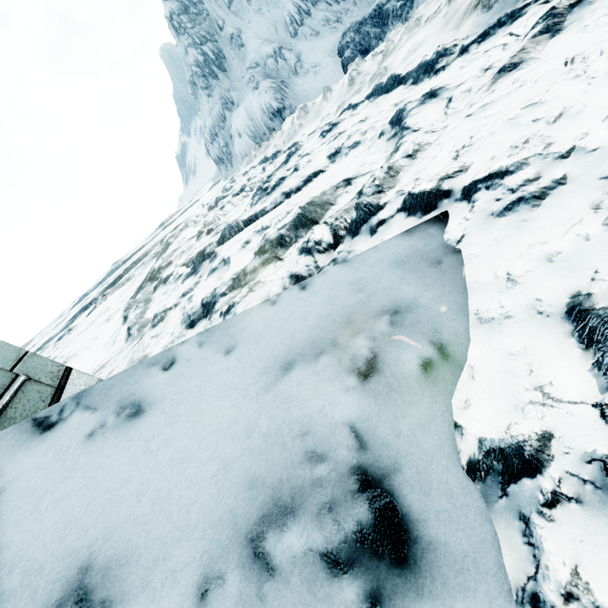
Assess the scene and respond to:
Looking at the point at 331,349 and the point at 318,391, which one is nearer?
the point at 318,391

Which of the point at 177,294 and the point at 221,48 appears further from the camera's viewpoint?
the point at 221,48

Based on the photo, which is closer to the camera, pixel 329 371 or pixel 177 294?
pixel 329 371

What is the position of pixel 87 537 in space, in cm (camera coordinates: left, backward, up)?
(79, -110, -85)

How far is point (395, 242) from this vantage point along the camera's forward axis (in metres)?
1.96

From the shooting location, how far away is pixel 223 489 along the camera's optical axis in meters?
1.10

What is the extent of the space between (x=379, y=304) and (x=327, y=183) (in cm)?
359

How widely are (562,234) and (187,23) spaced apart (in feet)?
79.4

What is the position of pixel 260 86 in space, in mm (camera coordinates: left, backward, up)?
(2115, -14875, 10622)

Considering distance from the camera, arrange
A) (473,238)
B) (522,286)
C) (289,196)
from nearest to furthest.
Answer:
(522,286) < (473,238) < (289,196)

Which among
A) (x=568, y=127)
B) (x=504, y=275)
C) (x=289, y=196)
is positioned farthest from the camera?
(x=289, y=196)

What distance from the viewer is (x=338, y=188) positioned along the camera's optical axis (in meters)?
4.11

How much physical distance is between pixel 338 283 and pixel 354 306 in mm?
242

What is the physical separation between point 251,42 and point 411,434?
2206 centimetres

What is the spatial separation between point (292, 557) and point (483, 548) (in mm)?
556

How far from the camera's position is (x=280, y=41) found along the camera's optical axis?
635 inches

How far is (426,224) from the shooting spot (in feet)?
6.61

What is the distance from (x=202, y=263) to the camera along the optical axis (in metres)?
6.09

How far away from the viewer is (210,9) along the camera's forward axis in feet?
57.6

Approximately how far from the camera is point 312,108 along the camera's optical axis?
473 inches

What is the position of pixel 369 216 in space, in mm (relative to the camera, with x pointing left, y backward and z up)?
(-546, -2553, 738)

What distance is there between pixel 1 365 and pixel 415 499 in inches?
157

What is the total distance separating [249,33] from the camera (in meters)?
17.0
